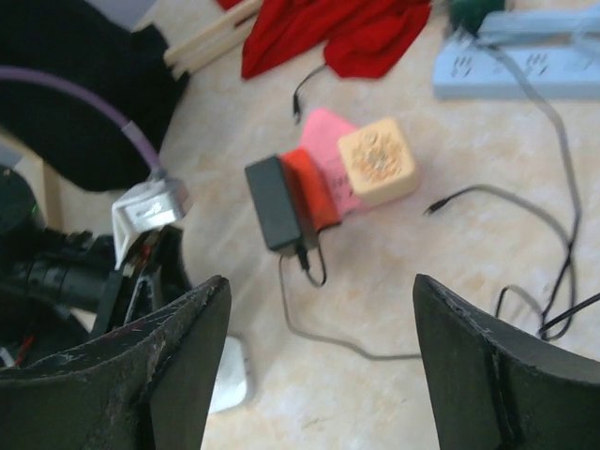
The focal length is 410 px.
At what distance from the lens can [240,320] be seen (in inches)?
16.71

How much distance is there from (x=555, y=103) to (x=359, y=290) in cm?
27.0

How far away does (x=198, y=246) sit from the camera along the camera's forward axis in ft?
1.578

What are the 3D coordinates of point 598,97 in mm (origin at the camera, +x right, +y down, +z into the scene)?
(286, -123, 363)

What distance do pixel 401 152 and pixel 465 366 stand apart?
0.260 metres

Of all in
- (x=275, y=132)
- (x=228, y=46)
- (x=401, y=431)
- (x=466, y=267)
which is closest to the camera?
(x=401, y=431)

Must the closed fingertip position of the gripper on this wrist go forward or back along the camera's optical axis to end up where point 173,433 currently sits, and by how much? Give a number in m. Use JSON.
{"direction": "back", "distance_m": 0.052}

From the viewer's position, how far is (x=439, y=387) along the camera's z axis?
0.107m

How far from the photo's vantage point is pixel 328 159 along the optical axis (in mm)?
410

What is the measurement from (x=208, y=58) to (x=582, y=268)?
532 millimetres

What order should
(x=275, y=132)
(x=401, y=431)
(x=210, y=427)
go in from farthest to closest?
(x=275, y=132) → (x=210, y=427) → (x=401, y=431)

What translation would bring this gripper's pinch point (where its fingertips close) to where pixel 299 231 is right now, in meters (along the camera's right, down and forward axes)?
(-0.008, -0.017, 0.148)

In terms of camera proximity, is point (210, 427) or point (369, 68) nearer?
point (210, 427)

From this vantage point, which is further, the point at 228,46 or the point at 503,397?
the point at 228,46

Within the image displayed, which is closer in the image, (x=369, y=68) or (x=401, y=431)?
(x=401, y=431)

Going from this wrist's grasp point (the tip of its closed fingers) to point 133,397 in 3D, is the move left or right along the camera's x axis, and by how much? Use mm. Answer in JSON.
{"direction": "left", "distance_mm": 39}

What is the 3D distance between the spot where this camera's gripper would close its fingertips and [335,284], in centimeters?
25.6

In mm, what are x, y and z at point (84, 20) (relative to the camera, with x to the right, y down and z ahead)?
(-205, -196, 403)

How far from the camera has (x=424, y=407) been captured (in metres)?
0.330

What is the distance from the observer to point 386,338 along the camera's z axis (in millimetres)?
362

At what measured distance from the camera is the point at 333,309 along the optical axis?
391 mm

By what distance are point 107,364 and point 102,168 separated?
19.26 inches

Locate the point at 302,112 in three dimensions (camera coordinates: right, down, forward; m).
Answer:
(0.004, -0.138, 0.499)

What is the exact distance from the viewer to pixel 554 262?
0.331 m

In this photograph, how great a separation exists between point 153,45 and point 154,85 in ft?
0.417

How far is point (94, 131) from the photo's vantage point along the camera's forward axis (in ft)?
1.546

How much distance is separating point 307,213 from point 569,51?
302mm
